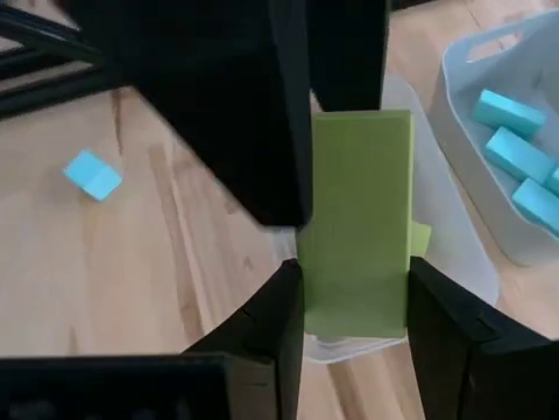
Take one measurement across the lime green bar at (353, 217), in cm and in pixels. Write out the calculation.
True size ~ 5.9 cm
Opposite edges: (350, 335), (357, 112)
Apparent size = sqrt((357 - 350)**2 + (335 - 112)**2) = 223 px
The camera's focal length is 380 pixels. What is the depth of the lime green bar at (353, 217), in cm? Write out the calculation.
Distance from the camera = focal length * true size / apparent size = 380 * 5.9 / 223 = 10.1 cm
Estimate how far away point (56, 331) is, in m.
0.32
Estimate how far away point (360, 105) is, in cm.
12.0
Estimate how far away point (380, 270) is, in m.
0.10
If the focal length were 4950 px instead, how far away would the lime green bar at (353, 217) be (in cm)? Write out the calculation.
Distance from the camera = focal length * true size / apparent size = 4950 * 5.9 / 223 = 131.0 cm
